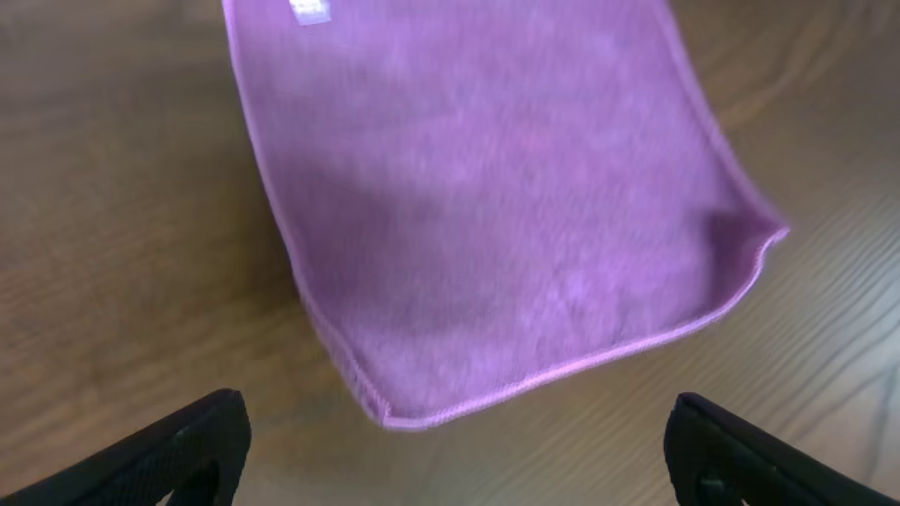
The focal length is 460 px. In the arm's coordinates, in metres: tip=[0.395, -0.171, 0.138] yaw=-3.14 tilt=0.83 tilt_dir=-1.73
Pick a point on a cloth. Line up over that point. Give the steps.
Cloth: at (529, 225)
Spot straight below the gripper: (401, 421)
Gap right in the picture ≈ 0.071 m
Gap up in the picture ≈ 0.112 m
Picture right, in the arm's axes = (cos(yaw), sin(yaw)) = (cos(-3.14), sin(-3.14)) = (-1.000, -0.002)
Picture up, in the arm's axes = (-sin(yaw), cos(yaw)) = (0.002, -1.000)
Move = gap right × picture right + gap up × picture up = 0.071 × (-1.000, -0.002) + 0.112 × (0.002, -1.000) = (-0.071, -0.112) m
New position = tip + move = (0.395, -0.171) + (-0.071, -0.112) = (0.324, -0.283) m
Length of the move = √((-0.071)² + (-0.112)²) = 0.133 m
Already lined up (within 0.02 m)? 0.133 ≥ 0.02, so no
